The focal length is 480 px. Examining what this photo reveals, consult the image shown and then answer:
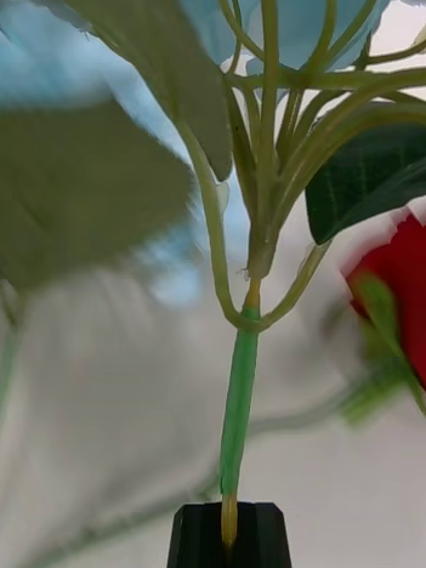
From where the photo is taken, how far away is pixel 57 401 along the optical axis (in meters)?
0.222

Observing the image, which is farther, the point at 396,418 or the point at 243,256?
the point at 243,256

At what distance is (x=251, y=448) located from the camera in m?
0.198

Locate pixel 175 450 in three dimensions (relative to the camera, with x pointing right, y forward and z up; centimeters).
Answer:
(-1.6, 20.5, -7.2)

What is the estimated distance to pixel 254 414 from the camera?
20.1 cm

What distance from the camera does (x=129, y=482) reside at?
0.680 ft

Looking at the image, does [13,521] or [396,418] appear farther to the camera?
[13,521]

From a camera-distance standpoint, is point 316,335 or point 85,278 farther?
point 85,278

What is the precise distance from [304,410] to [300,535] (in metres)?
0.048

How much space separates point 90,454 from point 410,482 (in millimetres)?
135

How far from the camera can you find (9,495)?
0.715 ft

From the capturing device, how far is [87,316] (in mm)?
227

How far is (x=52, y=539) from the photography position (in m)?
0.209

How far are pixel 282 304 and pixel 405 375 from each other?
57 mm

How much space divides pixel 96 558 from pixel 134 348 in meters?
0.090

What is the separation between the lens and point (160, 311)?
0.219 metres

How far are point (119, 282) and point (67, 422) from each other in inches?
2.70

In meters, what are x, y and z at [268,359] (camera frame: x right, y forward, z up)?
(0.024, 0.204, -0.032)

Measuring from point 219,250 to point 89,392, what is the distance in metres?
0.088

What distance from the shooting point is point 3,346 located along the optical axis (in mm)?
234

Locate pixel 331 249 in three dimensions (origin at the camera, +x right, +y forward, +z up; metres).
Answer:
(0.052, 0.207, 0.015)
